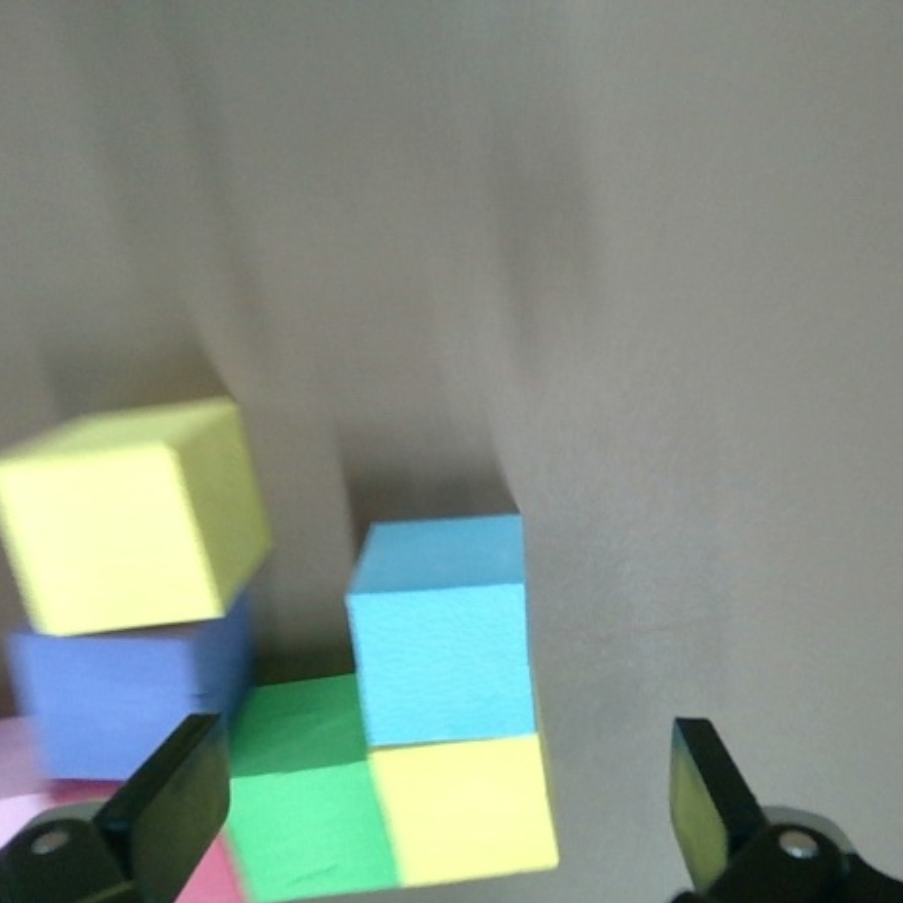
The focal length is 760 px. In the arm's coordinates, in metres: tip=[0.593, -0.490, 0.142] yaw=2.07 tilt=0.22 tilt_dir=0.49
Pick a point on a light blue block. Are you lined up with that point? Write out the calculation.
Light blue block: at (436, 594)
Where the gripper would land: (462, 612)
Gap right in the image ≈ -0.007 m
Gap up in the image ≈ 0.006 m
Image right, in the arm's axes = (cos(yaw), sin(yaw)) = (cos(2.07), sin(2.07)) = (-0.479, 0.878)
Image up, in the arm's axes = (-sin(yaw), cos(yaw)) = (-0.878, -0.479)
Move = gap right · image right + gap up · image up = -0.007 · (-0.479, 0.878) + 0.006 · (-0.878, -0.479) = (-0.002, -0.009) m
New position = tip + move = (0.593, -0.490) + (-0.002, -0.009) = (0.591, -0.499) m
Length of the move = √((-0.002)² + (-0.009)²) = 0.009 m
Lined up (within 0.02 m)? 0.009 < 0.02, so yes
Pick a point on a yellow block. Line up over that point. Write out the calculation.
Yellow block: at (466, 808)
Where the gripper would land: (462, 612)
Gap right in the image ≈ -0.001 m
Gap up in the image ≈ -0.076 m
Image right, in the arm's axes = (cos(yaw), sin(yaw)) = (cos(2.07), sin(2.07)) = (-0.479, 0.878)
Image up, in the arm's axes = (-sin(yaw), cos(yaw)) = (-0.878, -0.479)
Move = gap right · image right + gap up · image up = -0.001 · (-0.479, 0.878) + (-0.076) · (-0.878, -0.479) = (0.067, 0.036) m
New position = tip + move = (0.593, -0.490) + (0.067, 0.036) = (0.660, -0.454) m
Length of the move = √(0.067² + 0.036²) = 0.076 m
Lined up already (within 0.02 m)? 0.076 ≥ 0.02, so no
